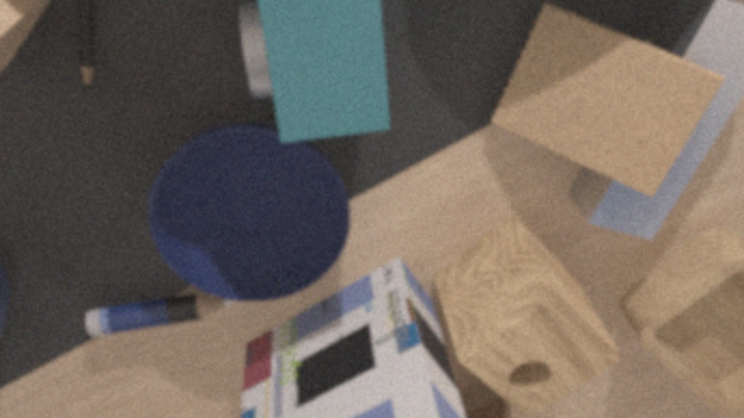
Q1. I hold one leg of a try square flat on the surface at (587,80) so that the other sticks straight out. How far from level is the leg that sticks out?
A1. 60 deg

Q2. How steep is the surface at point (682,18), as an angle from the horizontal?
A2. 90 deg

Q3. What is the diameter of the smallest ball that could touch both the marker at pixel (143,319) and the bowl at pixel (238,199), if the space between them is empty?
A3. 1.1 inches

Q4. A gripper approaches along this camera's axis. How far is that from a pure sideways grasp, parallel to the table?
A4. 60 deg

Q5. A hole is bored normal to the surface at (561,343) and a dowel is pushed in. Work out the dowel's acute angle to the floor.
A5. 90 deg

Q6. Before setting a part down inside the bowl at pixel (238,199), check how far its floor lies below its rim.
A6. 1.4 inches

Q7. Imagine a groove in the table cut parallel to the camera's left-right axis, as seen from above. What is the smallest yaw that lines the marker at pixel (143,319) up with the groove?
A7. 7 deg

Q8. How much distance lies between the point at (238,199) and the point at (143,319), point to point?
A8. 3.8 inches

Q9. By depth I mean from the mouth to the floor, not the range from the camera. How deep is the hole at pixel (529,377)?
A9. 0.8 inches

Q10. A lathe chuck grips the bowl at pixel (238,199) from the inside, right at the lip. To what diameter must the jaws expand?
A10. 4.0 inches

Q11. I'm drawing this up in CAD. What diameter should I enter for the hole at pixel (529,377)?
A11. 0.9 inches

